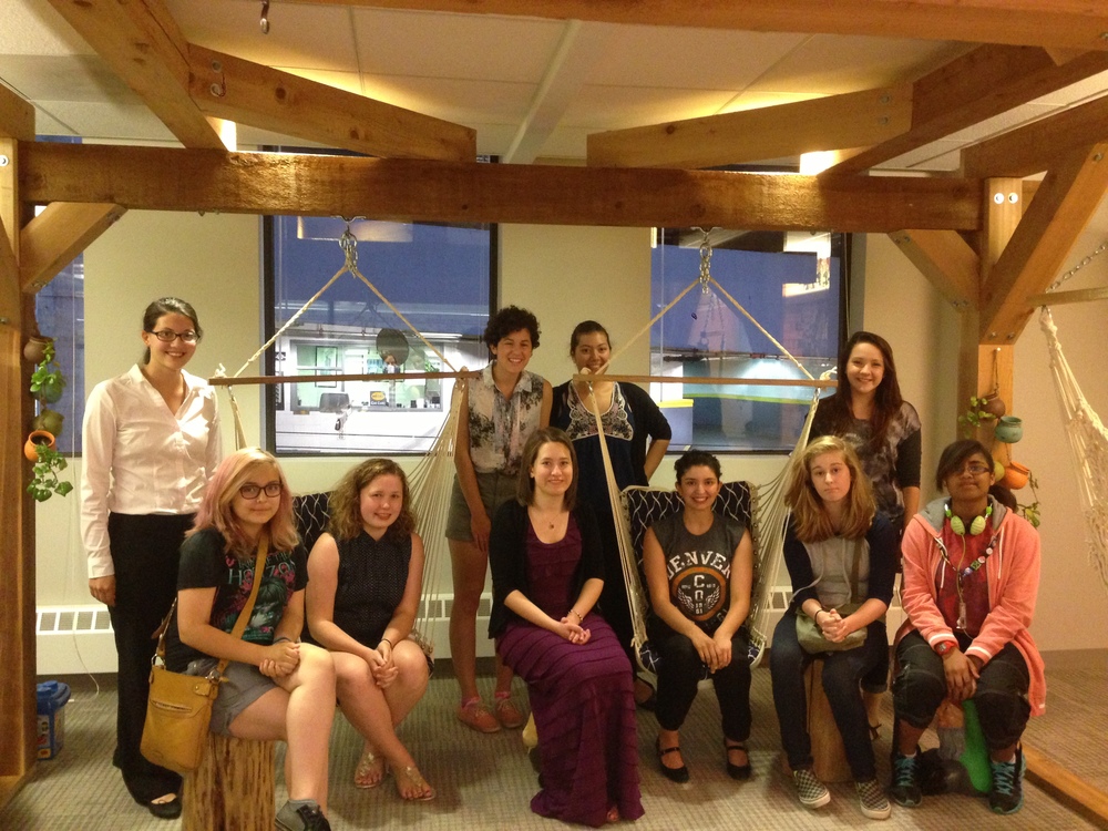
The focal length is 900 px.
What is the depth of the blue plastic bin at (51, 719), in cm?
268.6
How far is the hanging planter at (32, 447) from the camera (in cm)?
251.0
